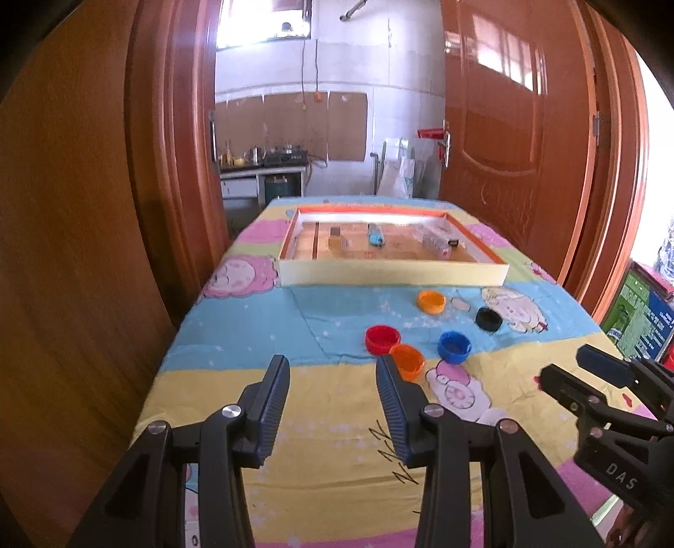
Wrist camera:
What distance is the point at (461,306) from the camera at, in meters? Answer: That's 0.265m.
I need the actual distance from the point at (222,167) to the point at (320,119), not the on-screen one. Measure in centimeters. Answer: I get 93.1cm.
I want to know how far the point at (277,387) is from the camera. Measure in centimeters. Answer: 9.5cm or so.
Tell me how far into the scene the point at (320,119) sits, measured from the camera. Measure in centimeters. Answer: Roughly 185.7cm.
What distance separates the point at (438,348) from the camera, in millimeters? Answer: Estimated at 206mm.
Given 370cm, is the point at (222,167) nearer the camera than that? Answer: Yep
